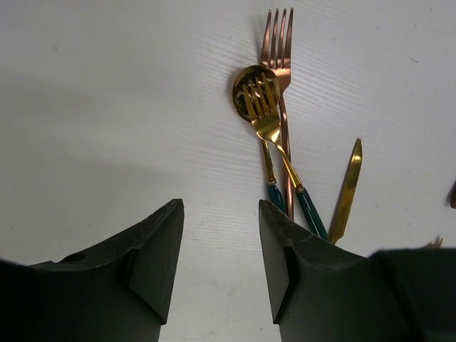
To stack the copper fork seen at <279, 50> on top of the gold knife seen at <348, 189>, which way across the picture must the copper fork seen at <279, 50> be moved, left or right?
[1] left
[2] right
2
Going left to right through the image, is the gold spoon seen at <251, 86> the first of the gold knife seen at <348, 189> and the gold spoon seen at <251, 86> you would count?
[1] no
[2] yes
2
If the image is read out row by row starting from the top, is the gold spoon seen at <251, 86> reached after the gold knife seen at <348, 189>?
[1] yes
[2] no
2
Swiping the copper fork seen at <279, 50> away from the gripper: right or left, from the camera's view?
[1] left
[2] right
2
